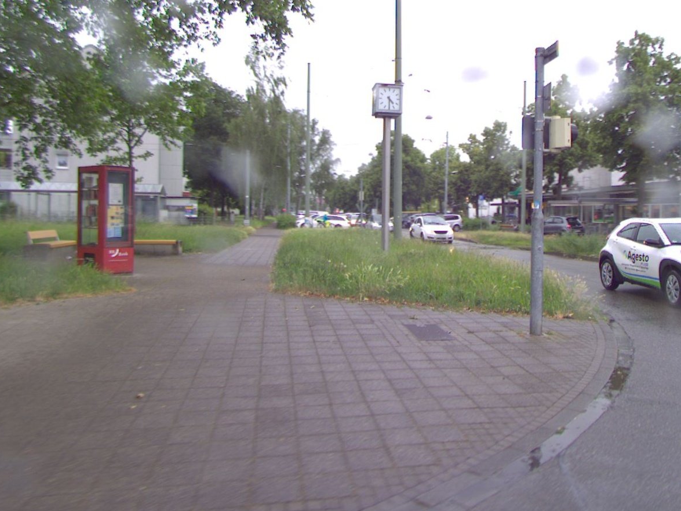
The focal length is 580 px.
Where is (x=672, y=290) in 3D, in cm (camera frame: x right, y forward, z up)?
(583, 961, -62)

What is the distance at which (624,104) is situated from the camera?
3385 centimetres

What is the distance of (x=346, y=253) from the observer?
13.7 metres

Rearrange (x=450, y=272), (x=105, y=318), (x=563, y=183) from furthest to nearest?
(x=563, y=183) → (x=450, y=272) → (x=105, y=318)

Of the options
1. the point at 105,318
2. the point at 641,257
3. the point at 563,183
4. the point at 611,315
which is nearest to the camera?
the point at 105,318

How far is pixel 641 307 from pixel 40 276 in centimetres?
998

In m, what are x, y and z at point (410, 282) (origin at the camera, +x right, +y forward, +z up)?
(1.25, 10.11, -0.45)

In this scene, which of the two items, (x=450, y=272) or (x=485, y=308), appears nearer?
(x=485, y=308)

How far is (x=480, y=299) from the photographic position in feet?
31.0

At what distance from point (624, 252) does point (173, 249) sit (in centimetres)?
1344

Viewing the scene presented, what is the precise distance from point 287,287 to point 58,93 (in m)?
14.7

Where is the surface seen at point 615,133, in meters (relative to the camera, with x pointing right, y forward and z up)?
(18.08, 35.67, 7.67)

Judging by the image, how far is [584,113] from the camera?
39384 mm

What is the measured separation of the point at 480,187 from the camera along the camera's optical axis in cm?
6002

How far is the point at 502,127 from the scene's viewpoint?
5978 centimetres

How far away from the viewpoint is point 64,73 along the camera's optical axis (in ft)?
59.9

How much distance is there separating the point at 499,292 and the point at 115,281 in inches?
260

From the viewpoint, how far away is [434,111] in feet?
137

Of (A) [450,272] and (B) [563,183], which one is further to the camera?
(B) [563,183]

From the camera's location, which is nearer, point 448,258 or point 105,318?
point 105,318

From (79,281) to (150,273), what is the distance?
301 cm

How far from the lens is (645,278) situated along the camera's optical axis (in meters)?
10.5

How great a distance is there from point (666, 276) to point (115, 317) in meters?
9.05
